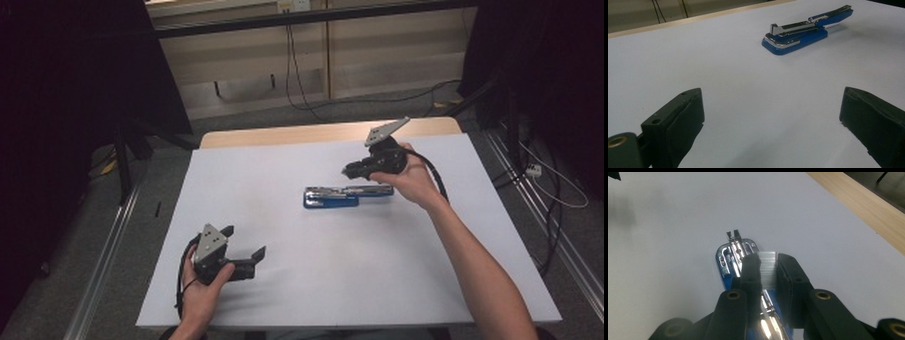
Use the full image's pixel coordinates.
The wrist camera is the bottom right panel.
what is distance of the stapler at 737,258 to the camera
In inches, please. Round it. 8
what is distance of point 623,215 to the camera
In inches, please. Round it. 12
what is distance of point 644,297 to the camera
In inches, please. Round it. 8
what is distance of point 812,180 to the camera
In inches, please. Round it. 13
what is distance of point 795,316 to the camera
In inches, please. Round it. 3
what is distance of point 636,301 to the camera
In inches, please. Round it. 8
